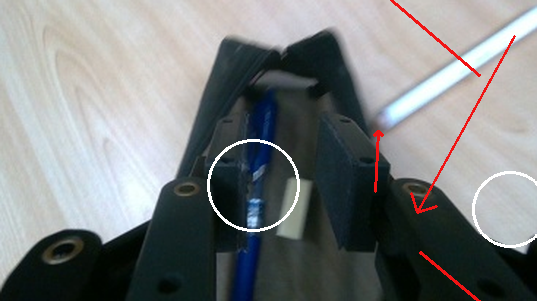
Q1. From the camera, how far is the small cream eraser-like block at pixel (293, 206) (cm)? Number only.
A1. 18

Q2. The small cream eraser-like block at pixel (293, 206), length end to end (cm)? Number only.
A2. 3

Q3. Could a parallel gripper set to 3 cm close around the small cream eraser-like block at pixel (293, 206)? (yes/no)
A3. yes

